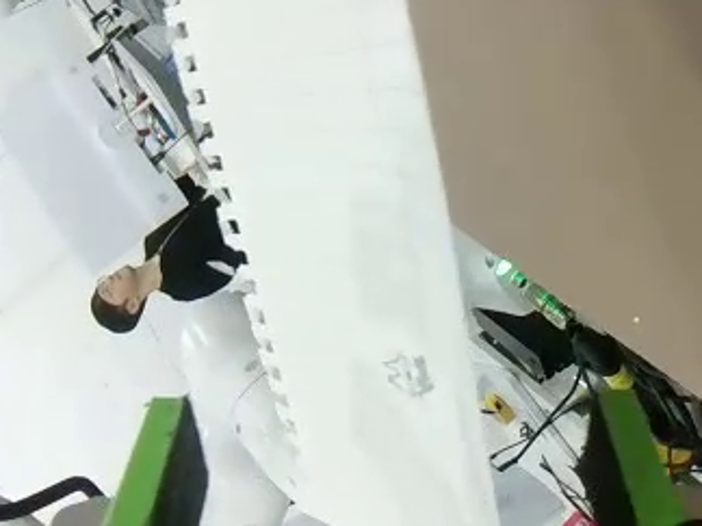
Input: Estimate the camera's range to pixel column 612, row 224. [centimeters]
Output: 40.9
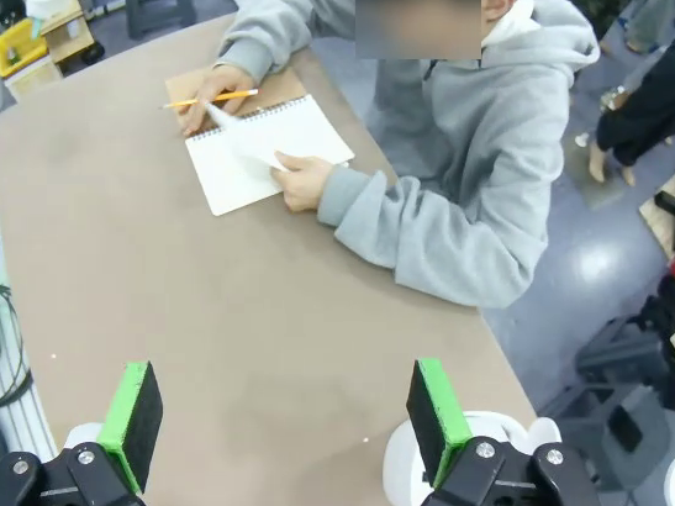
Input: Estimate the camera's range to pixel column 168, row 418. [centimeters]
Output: 50.2
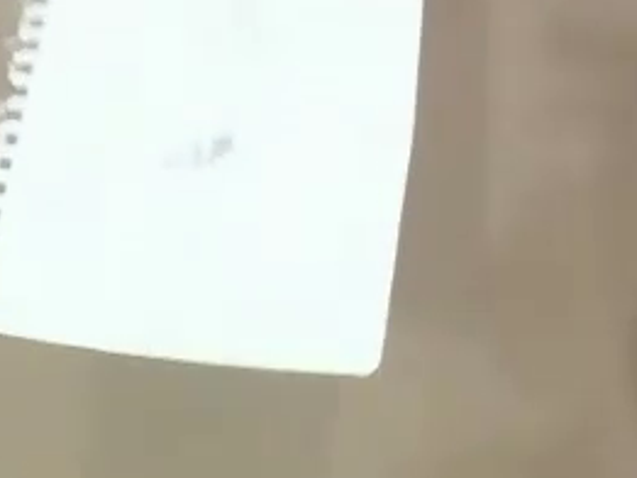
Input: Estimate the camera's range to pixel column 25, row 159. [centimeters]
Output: 26.2
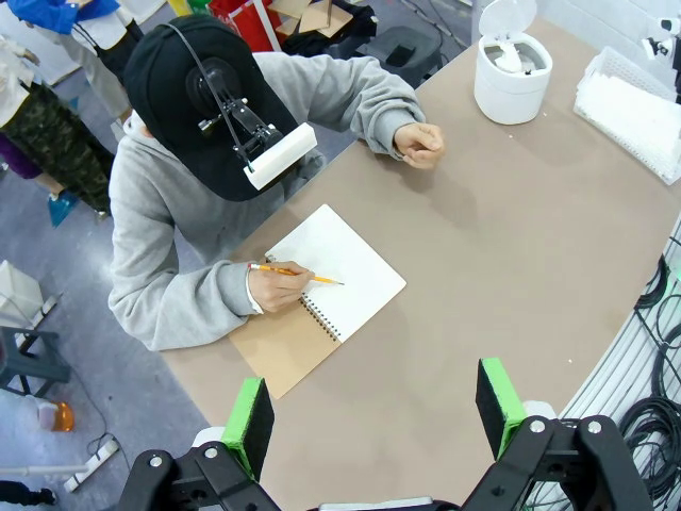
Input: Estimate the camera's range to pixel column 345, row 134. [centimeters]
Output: 184.6
